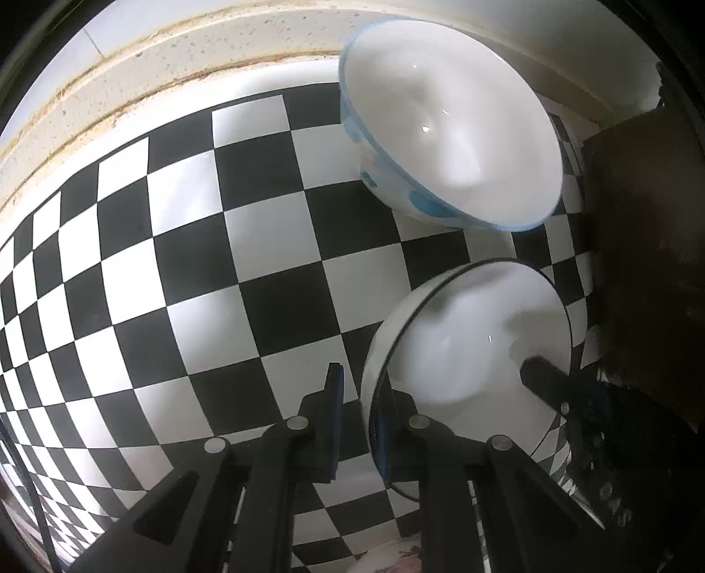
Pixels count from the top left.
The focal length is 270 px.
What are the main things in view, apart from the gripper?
White bowls and a checkered surface

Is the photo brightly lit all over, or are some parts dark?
Some parts are dark

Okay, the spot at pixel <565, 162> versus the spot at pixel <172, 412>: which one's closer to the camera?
The spot at pixel <172, 412>.

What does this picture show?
A black gripper reaches toward a dark-rimmed white bowl on a black-and-white checkered surface, with a blue-rimmed bowl beside it.

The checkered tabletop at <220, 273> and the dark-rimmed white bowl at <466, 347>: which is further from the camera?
The dark-rimmed white bowl.

